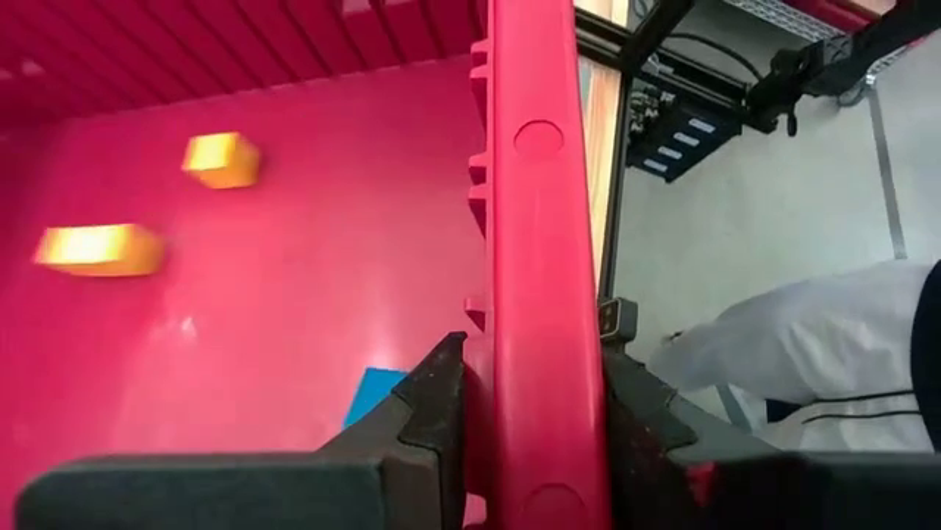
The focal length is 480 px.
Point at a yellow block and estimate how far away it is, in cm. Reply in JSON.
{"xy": [109, 249], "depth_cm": 22.0}
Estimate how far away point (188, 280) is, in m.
0.230
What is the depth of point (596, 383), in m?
0.076
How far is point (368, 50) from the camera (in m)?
0.245
